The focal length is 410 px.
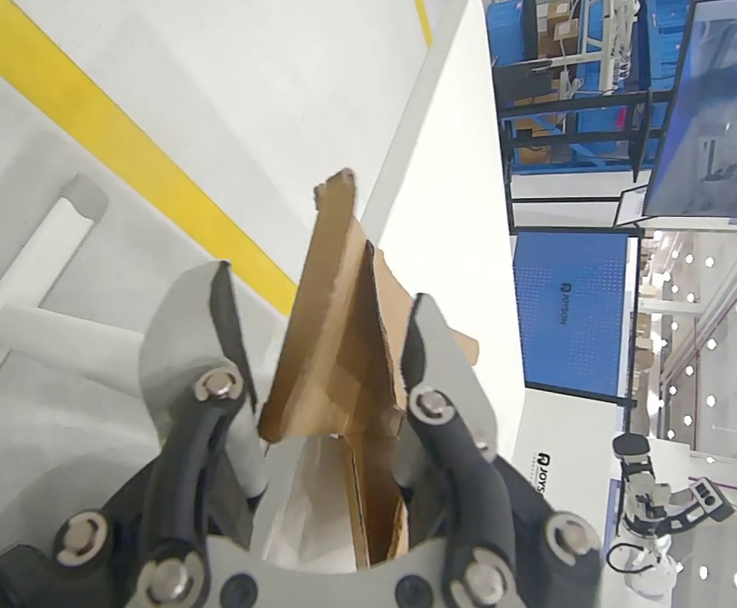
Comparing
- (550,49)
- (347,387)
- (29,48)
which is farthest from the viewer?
(550,49)

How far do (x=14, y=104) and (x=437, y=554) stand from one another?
0.750 meters

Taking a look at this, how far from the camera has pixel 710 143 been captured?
2.162 meters

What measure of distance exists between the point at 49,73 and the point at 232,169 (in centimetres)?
39.4

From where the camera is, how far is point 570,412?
3.271 m

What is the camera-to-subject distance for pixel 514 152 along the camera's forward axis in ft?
10.751

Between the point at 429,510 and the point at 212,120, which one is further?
the point at 212,120

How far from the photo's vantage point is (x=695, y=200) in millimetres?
2516

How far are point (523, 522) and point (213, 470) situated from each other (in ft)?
0.188

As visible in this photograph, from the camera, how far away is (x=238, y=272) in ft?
3.108

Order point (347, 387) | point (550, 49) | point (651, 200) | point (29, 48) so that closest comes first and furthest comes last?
point (347, 387) < point (29, 48) < point (651, 200) < point (550, 49)

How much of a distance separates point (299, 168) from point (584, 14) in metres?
2.734

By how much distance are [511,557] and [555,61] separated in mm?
2977

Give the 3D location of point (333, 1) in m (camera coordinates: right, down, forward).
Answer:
(-0.102, -0.904, 1.193)

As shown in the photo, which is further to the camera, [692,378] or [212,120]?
[692,378]

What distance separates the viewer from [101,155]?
63.3 cm

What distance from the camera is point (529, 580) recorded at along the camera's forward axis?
0.218 ft

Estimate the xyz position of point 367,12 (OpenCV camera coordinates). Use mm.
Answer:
(-1, -998, 1380)

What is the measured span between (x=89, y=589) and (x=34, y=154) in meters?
0.711

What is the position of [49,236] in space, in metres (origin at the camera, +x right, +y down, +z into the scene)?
(-0.466, -0.100, 0.550)

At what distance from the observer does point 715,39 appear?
1.764 meters

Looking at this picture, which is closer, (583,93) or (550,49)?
(583,93)

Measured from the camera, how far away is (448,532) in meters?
0.067
